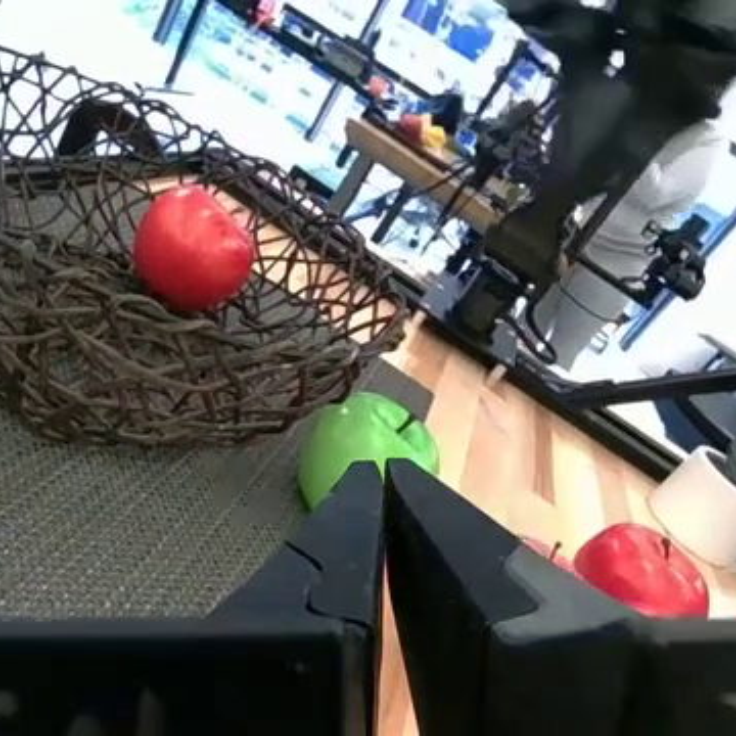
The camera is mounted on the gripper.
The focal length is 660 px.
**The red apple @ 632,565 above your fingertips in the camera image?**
No

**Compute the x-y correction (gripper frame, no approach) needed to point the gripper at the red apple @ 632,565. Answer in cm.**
Right 18 cm, then down 19 cm

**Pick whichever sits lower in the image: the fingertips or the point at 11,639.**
The point at 11,639

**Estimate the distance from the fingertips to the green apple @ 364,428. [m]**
0.25 m

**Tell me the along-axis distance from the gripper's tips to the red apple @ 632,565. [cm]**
24 cm

